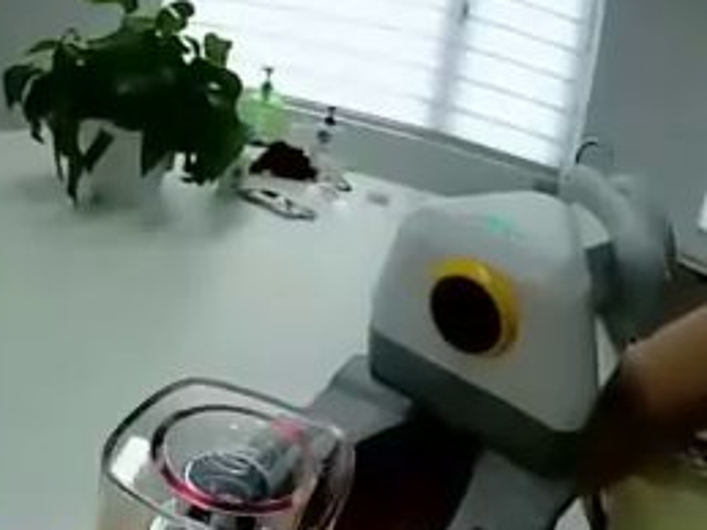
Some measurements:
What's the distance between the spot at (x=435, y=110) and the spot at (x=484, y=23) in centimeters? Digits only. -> 43
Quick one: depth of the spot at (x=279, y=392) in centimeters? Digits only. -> 44
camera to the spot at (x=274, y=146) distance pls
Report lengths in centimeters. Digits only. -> 139
